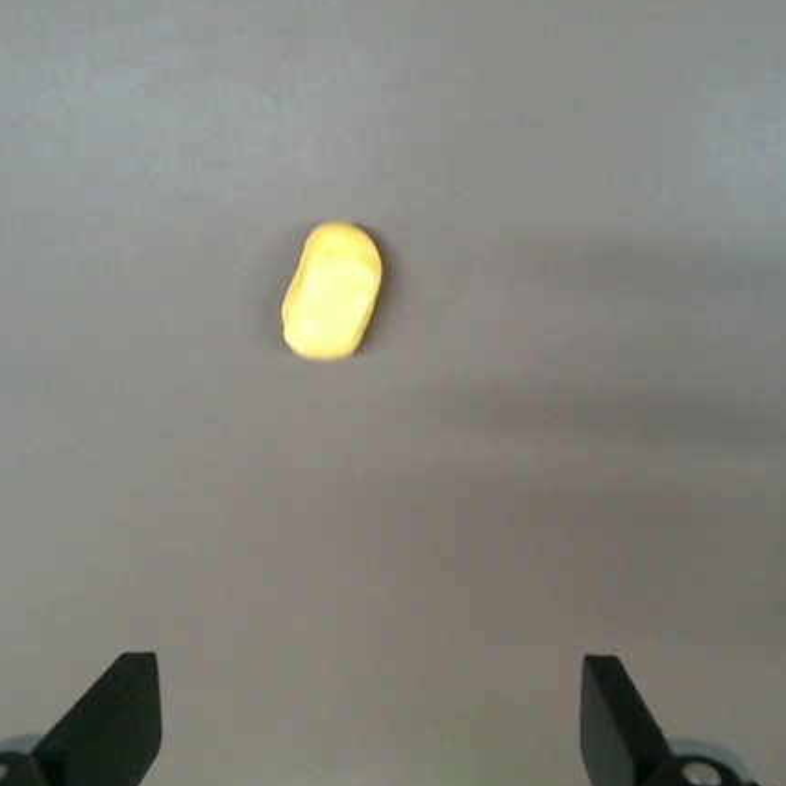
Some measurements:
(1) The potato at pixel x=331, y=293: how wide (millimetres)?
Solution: 56
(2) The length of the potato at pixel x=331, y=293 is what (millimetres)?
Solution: 95
